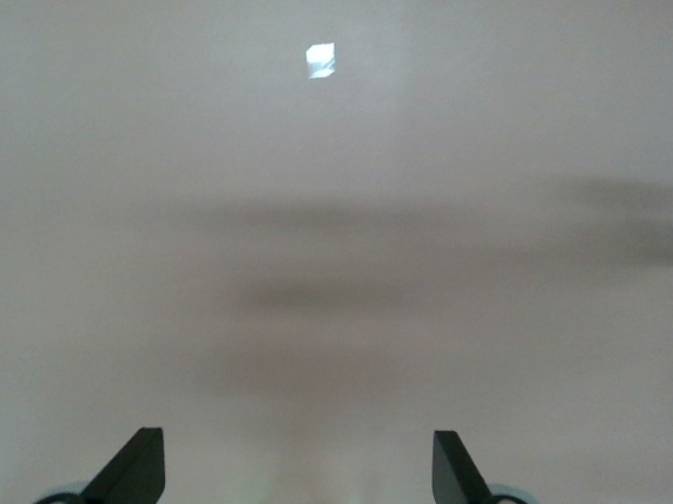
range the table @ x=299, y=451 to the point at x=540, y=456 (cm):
35.3
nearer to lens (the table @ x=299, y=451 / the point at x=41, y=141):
point at x=41, y=141
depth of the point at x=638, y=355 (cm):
61.3
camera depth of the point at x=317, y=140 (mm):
528
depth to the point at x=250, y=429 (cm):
64.4
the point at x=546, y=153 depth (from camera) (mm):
534
